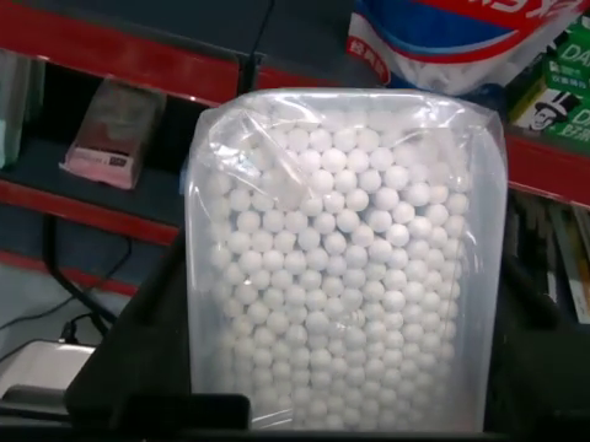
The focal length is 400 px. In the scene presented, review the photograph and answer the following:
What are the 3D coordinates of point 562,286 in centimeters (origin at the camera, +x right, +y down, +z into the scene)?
(47.9, 11.8, 71.8)

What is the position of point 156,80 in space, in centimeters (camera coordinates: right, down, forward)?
(-10.7, -10.8, 30.9)

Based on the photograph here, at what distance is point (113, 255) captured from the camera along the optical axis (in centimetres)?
107.2

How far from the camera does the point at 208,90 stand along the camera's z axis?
309mm

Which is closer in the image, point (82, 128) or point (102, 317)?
point (82, 128)

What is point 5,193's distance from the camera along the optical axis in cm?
70.4

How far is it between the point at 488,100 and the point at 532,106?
0.030 metres

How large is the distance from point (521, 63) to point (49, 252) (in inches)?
44.01

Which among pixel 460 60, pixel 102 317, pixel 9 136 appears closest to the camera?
pixel 460 60

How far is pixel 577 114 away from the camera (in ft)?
0.918

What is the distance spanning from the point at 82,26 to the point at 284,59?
14.9 centimetres

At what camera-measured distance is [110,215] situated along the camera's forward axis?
0.706 meters

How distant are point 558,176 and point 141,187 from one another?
631mm

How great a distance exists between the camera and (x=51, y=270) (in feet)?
3.404

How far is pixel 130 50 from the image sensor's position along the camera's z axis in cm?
30.0

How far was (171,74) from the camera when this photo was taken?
12.00 inches

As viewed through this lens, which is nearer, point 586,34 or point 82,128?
point 586,34

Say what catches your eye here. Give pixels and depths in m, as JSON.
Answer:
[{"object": "red-white-blue bag", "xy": [459, 30], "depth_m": 0.240}]
